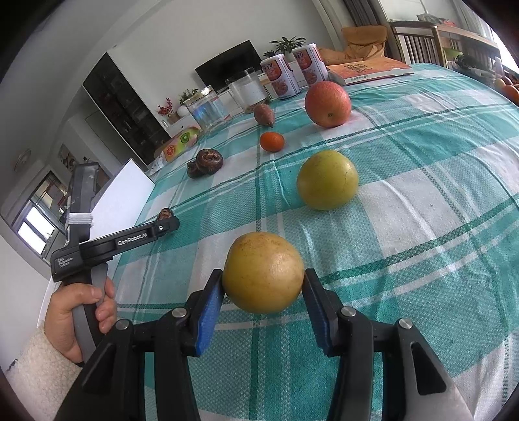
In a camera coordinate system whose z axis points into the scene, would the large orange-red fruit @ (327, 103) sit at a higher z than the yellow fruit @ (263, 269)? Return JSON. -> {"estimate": "yes"}
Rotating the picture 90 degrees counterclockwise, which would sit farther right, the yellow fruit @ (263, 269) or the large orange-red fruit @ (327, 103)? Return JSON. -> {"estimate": "the yellow fruit"}
